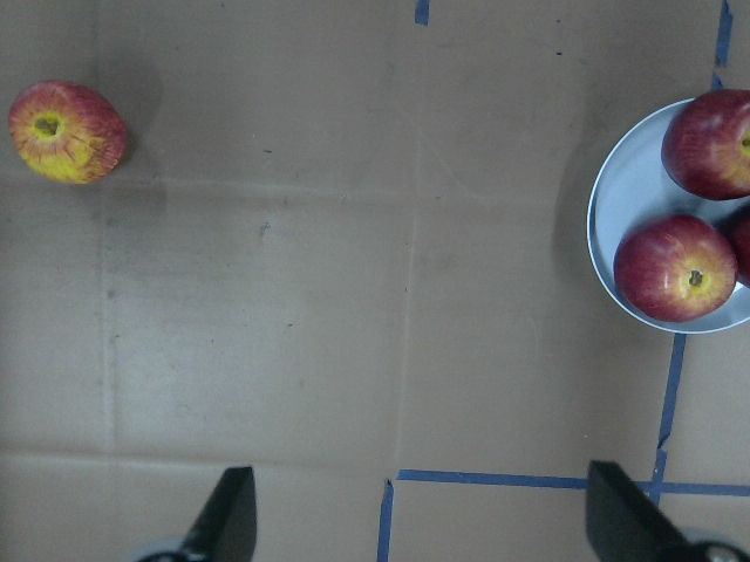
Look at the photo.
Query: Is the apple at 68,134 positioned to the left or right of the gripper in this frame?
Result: Left, as far as I can tell.
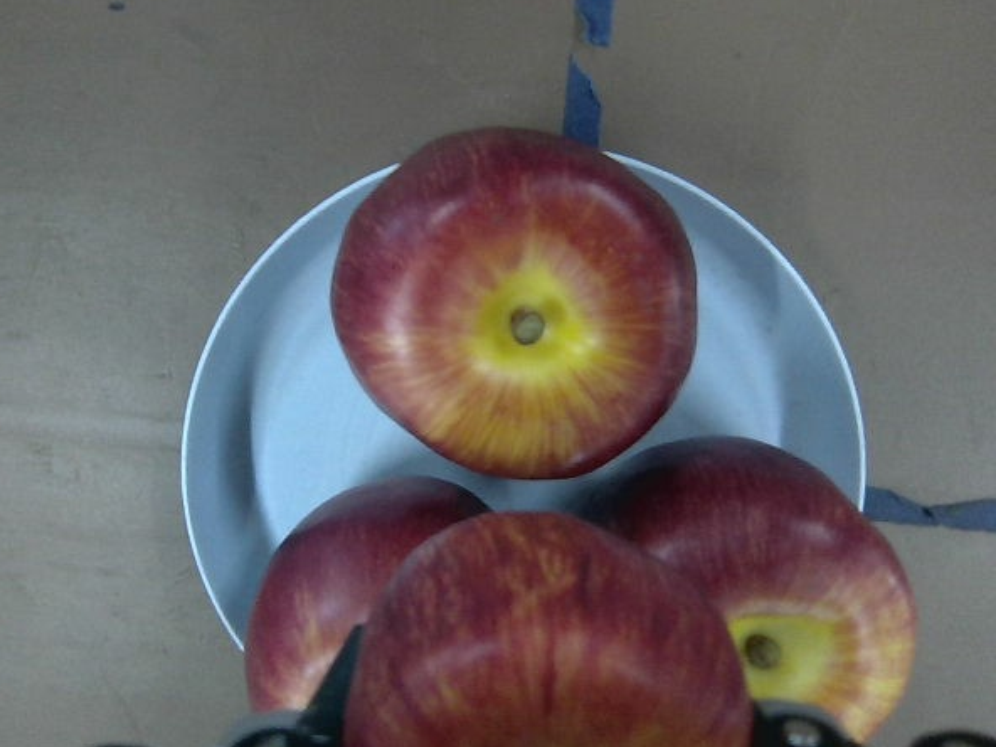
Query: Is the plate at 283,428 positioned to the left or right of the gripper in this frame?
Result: Left, as far as I can tell.
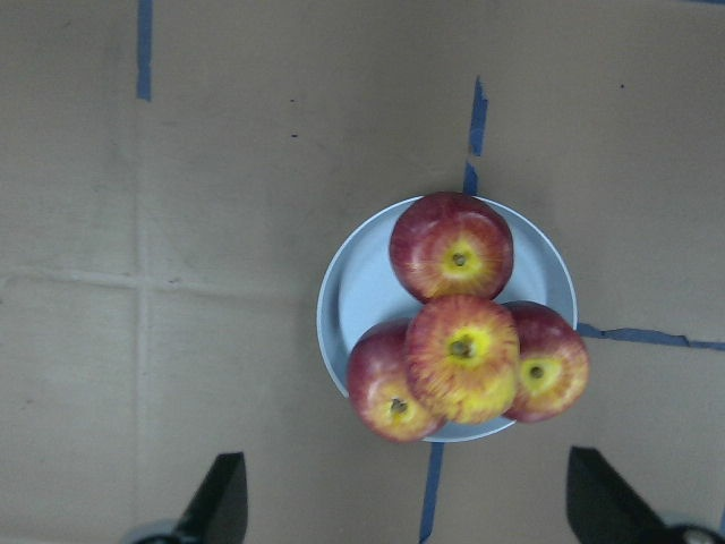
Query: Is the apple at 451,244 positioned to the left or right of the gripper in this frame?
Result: Right, as far as I can tell.
